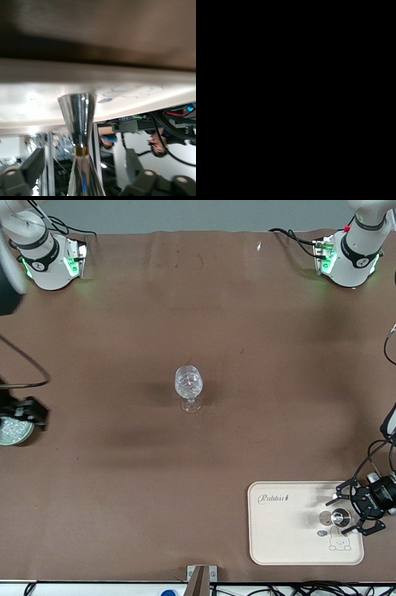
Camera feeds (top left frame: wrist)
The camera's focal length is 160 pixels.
Q: dist point column 100, row 112 to the jigger @ column 79, row 122?
Options: 17.1 cm | 34.0 cm | 67.4 cm
A: 17.1 cm
Q: What's the distance to point column 87, row 88 from the camera position?
Options: 61.0 cm | 28.0 cm | 12.9 cm
A: 12.9 cm
Q: I need the actual distance from point column 125, row 52 to point column 87, row 88, not the on-screen one.
Options: 3.8 cm | 11.1 cm | 5.5 cm | 7.8 cm
A: 5.5 cm
Q: For this photo, is point column 125, row 52 or point column 78, row 177 closer to the camera?
Options: point column 125, row 52 | point column 78, row 177
A: point column 125, row 52
Q: is point column 100, row 112 nearer to camera compared to point column 2, row 105
Options: No | Yes
A: No
